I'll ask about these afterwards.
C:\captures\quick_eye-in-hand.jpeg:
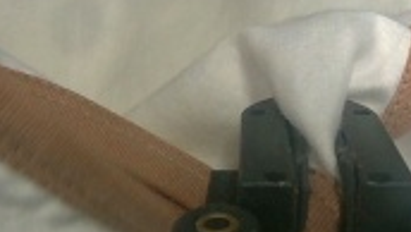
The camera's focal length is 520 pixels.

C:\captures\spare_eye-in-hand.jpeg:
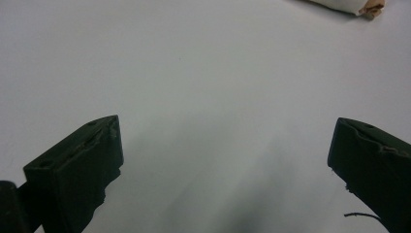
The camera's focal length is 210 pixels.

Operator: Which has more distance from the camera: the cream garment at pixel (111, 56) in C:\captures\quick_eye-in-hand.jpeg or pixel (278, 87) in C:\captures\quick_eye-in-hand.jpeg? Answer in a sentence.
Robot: It would be the cream garment at pixel (111, 56) in C:\captures\quick_eye-in-hand.jpeg.
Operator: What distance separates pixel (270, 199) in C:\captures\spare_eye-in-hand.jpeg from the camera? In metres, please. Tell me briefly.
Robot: About 0.131 m.
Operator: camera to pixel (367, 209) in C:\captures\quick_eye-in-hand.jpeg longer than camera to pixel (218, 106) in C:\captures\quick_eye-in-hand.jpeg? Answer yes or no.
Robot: No
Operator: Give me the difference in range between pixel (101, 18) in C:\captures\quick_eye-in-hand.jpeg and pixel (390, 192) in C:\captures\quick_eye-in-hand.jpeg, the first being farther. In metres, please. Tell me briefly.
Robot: 0.119 m farther.
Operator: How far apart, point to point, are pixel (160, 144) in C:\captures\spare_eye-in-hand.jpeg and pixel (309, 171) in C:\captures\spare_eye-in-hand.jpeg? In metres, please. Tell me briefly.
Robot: Around 0.104 m.
